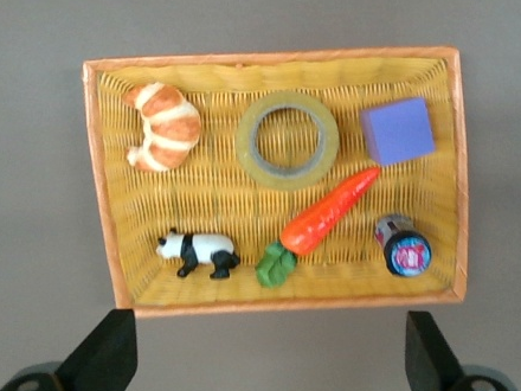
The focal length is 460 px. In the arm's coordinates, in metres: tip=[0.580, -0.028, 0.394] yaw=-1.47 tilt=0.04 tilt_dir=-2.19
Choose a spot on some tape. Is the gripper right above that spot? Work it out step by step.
Tape: pixel (284, 178)
Where the gripper would land: (282, 186)
Error right in the image: about 0.003 m
Error up in the image: about 0.009 m
Image right, in the arm's axes = (cos(yaw), sin(yaw)) = (cos(-1.47), sin(-1.47)) = (0.101, -0.995)
Image up, in the arm's axes = (-sin(yaw), cos(yaw)) = (0.995, 0.101)
Move = error right * image right + error up * image up = 0.003 * (0.101, -0.995) + 0.009 * (0.995, 0.101) = (0.009, -0.002) m
New position = tip + move = (0.580, -0.028) + (0.009, -0.002) = (0.589, -0.030) m
Distance to move = sqrt(0.009^2 + (-0.002)^2) = 0.009 m
Lined up (within 0.02 m)? 0.009 < 0.02, so yes
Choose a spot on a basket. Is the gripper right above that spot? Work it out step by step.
Basket: pixel (205, 196)
Where the gripper would land: (282, 186)
Error right in the image: about -0.094 m
Error up in the image: about -0.018 m
Image right, in the arm's axes = (cos(yaw), sin(yaw)) = (cos(-1.47), sin(-1.47)) = (0.101, -0.995)
Image up, in the arm's axes = (-sin(yaw), cos(yaw)) = (0.995, 0.101)
Move = error right * image right + error up * image up = -0.094 * (0.101, -0.995) + (-0.018) * (0.995, 0.101) = (-0.027, 0.092) m
New position = tip + move = (0.580, -0.028) + (-0.027, 0.092) = (0.553, 0.064) m
Distance to move = sqrt((-0.027)^2 + 0.092^2) = 0.096 m
Lined up (within 0.02 m)? 0.096 >= 0.02, so no
